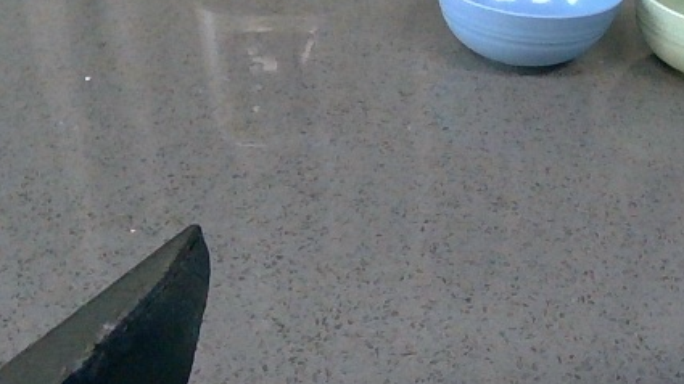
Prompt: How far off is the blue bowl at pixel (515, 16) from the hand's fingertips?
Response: about 314 mm

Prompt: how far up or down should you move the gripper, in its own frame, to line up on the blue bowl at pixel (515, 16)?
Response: 77 mm down

